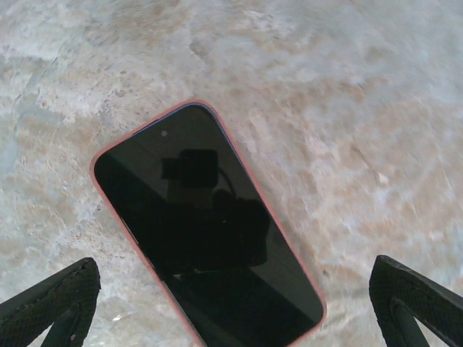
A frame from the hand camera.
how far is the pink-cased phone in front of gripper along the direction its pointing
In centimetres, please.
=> The approach depth from the fingertips to the pink-cased phone is about 8.4 centimeters.
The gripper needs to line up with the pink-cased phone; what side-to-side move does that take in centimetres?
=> The sideways correction needed to align the end effector with the pink-cased phone is 2.2 centimeters to the left.
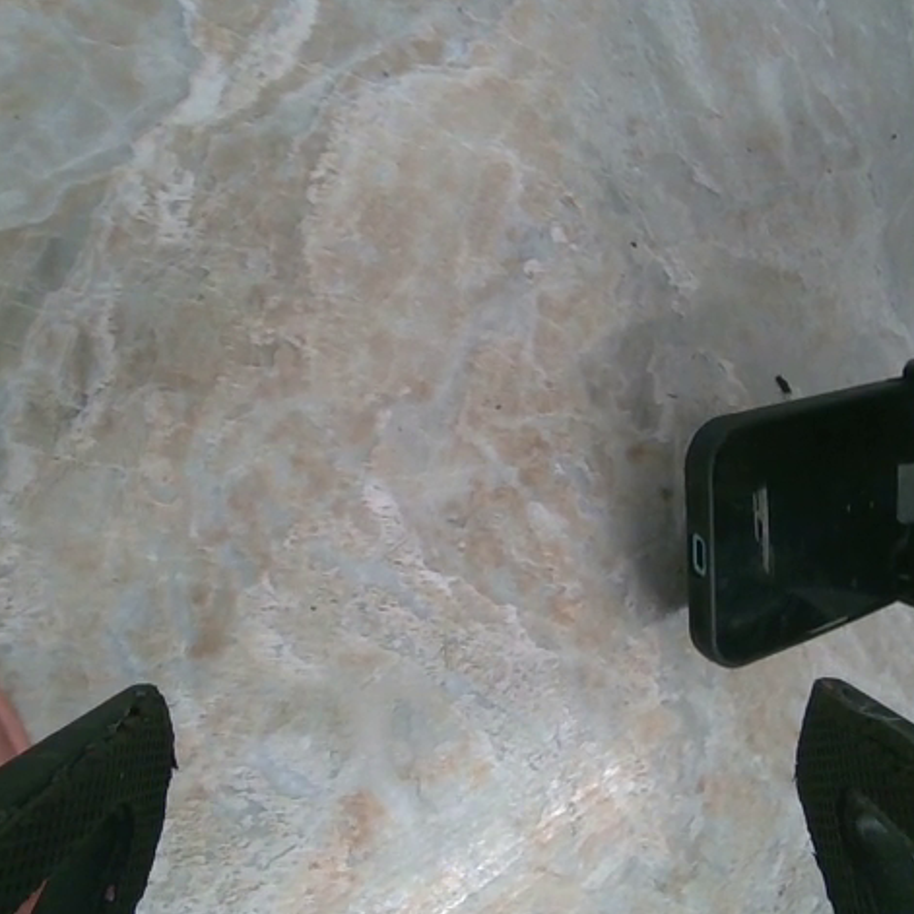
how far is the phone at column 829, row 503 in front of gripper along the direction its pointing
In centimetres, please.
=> The approach depth from the fingertips to the phone at column 829, row 503 is about 12.4 centimeters.
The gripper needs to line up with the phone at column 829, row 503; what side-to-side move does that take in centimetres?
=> The sideways correction needed to align the end effector with the phone at column 829, row 503 is 10.3 centimeters to the right.
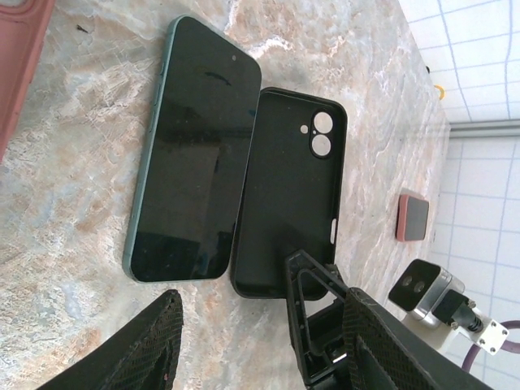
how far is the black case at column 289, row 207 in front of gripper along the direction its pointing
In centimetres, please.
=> The approach depth from the fingertips to the black case is about 14.0 centimeters.
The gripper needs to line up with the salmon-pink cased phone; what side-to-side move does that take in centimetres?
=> The sideways correction needed to align the end effector with the salmon-pink cased phone is 9.3 centimeters to the left.
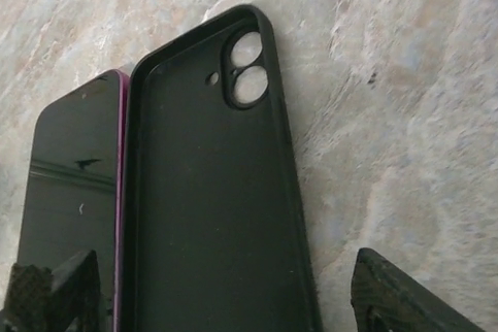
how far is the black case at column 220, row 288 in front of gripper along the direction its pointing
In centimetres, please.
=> The approach depth from the fingertips to the black case at column 220, row 288 is about 2.4 centimeters.
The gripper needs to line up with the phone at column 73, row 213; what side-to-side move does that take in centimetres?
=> The sideways correction needed to align the end effector with the phone at column 73, row 213 is 6.8 centimeters to the left.
